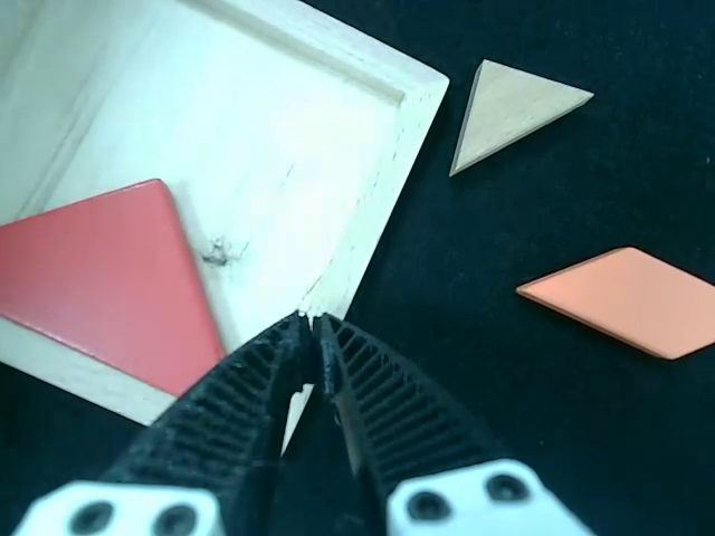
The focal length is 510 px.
**Question:** Estimate the distance from the camera to the spot at (561, 360). Reply in plain English.
**Answer:** The depth of the spot at (561, 360) is 15.5 cm.

**Question:** How far from the camera would you say the spot at (274, 373) is? Reply in plain English.
**Answer:** The distance from the camera to the spot at (274, 373) is 10.6 cm.

**Question:** Estimate how far from the lens the spot at (152, 124) is. Reply in plain English.
**Answer:** In camera coordinates, the spot at (152, 124) has a depth of 14.9 cm.

**Question:** How far does the camera sit from the spot at (512, 430)? Reply in plain English.
**Answer:** The z-distance from the camera to the spot at (512, 430) is 15.2 cm.

**Question:** Depth of the spot at (230, 82) from the viewer? Reply in plain English.
**Answer:** Looking through the camera, the spot at (230, 82) is about 15.1 cm away.

**Question:** Camera distance of the spot at (317, 109)? Reply in plain English.
**Answer:** From the lens, the spot at (317, 109) is about 15.4 cm away.

